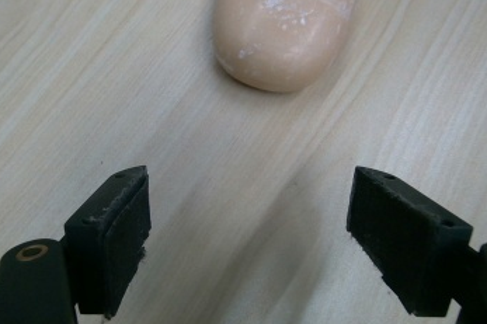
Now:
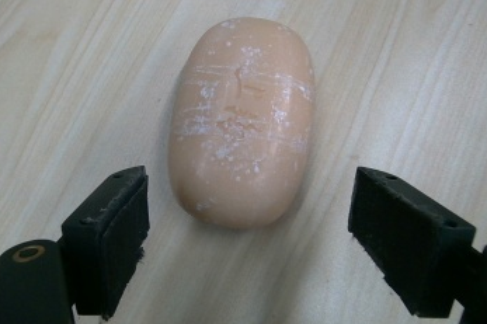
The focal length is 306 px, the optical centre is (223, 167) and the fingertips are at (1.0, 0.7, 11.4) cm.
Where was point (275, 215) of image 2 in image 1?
[314, 74]
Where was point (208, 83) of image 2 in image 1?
out of view
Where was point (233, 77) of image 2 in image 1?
out of view
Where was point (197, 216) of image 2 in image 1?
[236, 68]
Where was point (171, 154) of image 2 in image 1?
[219, 8]
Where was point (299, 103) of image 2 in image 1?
out of view
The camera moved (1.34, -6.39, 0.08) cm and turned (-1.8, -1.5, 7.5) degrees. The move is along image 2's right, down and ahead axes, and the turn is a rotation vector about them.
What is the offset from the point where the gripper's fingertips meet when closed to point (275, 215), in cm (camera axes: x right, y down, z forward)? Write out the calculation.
In image 1: (314, 74)
Lens distortion: small
Corrected for the turn = (314, 74) rotated by (1.8, 1.5, -7.5) degrees = (310, 51)
Parallax in y = 51 - 215 = -164 px
Pixels from centre = 51 - 167 = -116 px
Depth = (focal length * move down - pixels from centre * move ahead) / parallax = (306 * (-6.39) - (-116) * 0.08) / (-164) = (-1955.34 - (-9.28)) / (-164) = -1946.06 / (-164) = 11.9 cm
Right of the camera = (x - centre x) * depth / focal length = (275 - 223) * 11.9 / 306 = 2.0 cm
Down from the camera = (y - centre y) * depth / focal length = (215 - 167) * 11.9 / 306 = 1.9 cm
Offset = (right, down, depth) - fingertips = (2.0, 1.9, 11.9) - (1.0, 0.7, 11.4) = (1.0, 1.2, 0.5) cm
Between the fingers? maybe
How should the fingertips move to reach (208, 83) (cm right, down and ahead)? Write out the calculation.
In image 1: out of view, so can't triangulate
Estimated depth: about 12.1 cm
Right of the camera = (x - centre x) * depth / focal length = (208 - 223) * 12.1 / 306 = -0.6 cm
Down from the camera = (y - centre y) * depth / focal length = (83 - 167) * 12.1 / 306 = -3.3 cm
Offset = (right, down, depth) - fingertips = (-0.6, -3.3, 12.1) - (1.0, 0.7, 11.4) = (-1.6, -4.0, 0.7) cm
Between the fingers? no
